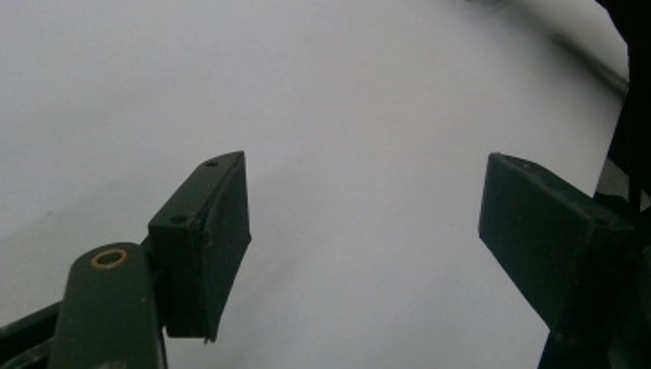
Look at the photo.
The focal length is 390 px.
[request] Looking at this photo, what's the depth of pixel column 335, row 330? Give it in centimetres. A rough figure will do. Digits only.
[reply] 16
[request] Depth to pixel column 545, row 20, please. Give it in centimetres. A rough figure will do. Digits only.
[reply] 39
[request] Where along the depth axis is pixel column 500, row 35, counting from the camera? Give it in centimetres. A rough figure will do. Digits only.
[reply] 34
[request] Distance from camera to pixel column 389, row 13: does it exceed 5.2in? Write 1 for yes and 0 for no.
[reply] 1
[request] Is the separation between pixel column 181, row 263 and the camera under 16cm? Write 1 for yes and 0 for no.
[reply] 1
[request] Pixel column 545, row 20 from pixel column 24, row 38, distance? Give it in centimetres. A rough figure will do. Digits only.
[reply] 43
